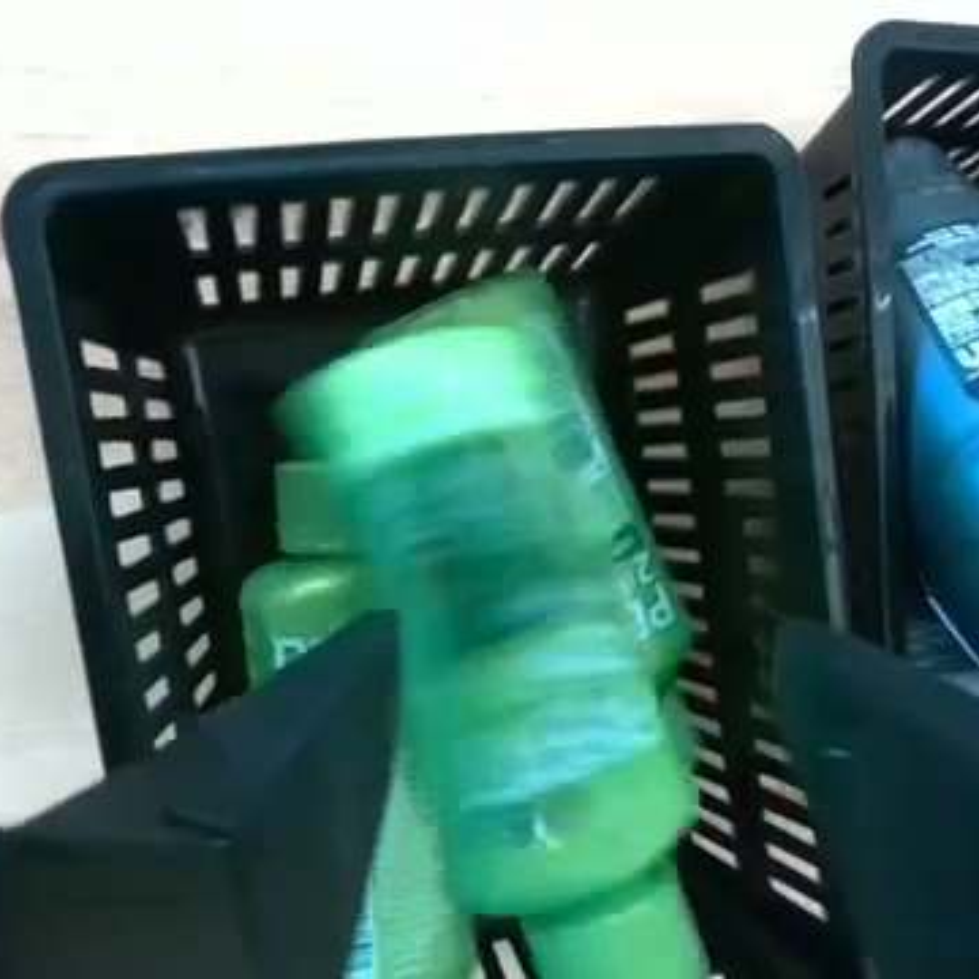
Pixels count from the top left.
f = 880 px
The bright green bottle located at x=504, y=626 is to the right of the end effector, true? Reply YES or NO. NO.
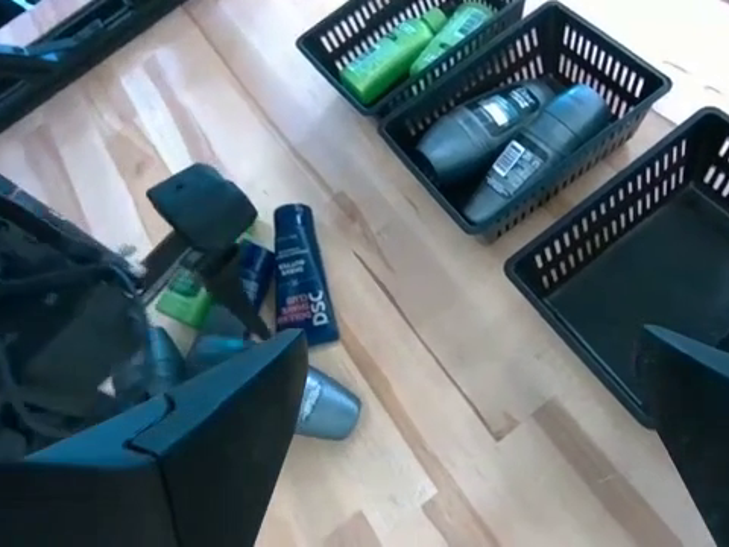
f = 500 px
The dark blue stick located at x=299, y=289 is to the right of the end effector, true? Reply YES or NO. NO.
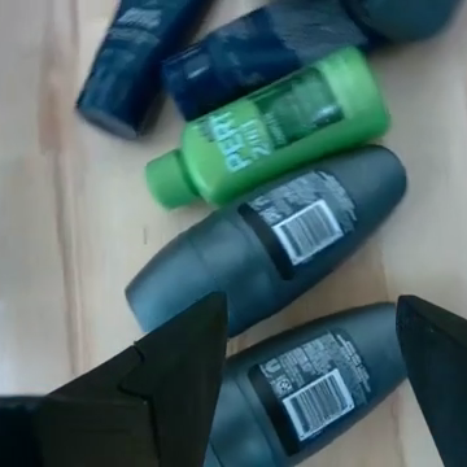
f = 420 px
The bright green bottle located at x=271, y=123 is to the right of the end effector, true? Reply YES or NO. NO.
